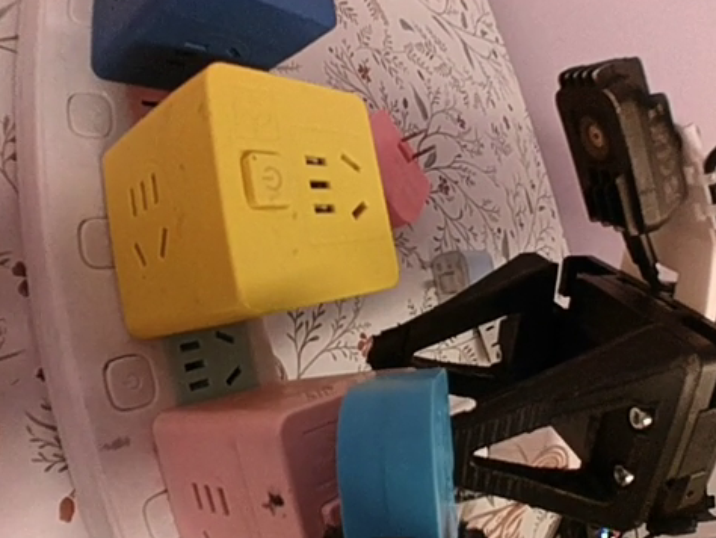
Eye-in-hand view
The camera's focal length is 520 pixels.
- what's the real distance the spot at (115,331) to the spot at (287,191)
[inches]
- 2.5 inches
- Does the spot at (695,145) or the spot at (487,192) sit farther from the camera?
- the spot at (487,192)
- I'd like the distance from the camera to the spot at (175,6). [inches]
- 5.0 inches
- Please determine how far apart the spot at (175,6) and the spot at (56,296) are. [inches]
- 3.4 inches
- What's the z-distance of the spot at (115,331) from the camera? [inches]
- 5.2 inches
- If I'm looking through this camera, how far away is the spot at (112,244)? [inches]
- 5.4 inches
